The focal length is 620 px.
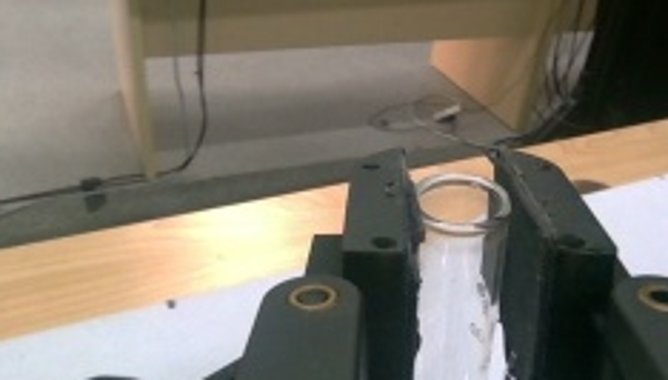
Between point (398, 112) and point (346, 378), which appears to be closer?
point (346, 378)

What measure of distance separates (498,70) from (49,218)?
1.406 m

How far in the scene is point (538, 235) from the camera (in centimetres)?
8.1

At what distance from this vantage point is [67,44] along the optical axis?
2402mm

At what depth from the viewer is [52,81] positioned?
84.12 inches

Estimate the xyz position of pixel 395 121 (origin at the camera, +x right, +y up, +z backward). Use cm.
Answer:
(20.4, 22.3, -202.4)

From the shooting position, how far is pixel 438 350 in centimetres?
9.1

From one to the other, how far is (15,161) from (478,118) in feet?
4.566

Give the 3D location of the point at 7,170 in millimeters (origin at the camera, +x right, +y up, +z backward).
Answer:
(-843, 51, -1682)

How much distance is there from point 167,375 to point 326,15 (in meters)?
1.411

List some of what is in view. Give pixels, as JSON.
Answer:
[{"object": "glass tube", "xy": [449, 324]}]

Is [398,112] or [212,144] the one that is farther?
[398,112]

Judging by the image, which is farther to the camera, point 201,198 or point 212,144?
point 212,144

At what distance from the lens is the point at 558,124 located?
1.640 m

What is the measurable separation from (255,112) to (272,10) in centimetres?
51.8

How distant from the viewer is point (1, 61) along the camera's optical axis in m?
2.235

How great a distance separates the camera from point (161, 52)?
1.506m

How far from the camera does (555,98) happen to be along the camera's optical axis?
6.323ft
